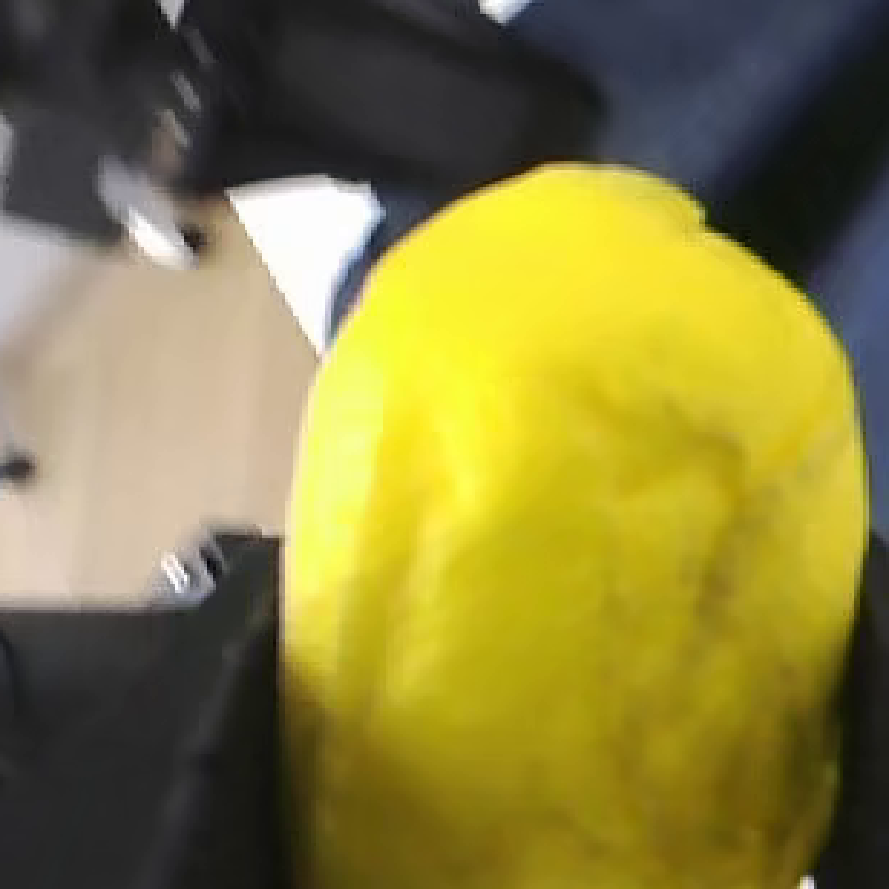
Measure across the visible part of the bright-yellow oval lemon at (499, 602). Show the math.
Actual span ≈ 4.1 cm
Edge pixels: (281, 583), (852, 635)
Span in the image = √((852 - 281)² + (635 - 583)²) = 573 px
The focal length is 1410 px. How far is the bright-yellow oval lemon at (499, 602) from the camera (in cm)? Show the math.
Depth = focal length × actual span / span in the image = 1410 × 4.1 / 573 = 10.1 cm
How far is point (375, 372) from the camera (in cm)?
10.0
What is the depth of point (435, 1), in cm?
25.4
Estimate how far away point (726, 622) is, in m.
0.102
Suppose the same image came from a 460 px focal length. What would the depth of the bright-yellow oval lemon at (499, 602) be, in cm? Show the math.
Depth = focal length × actual span / span in the image = 460 × 4.1 / 573 = 3.3 cm
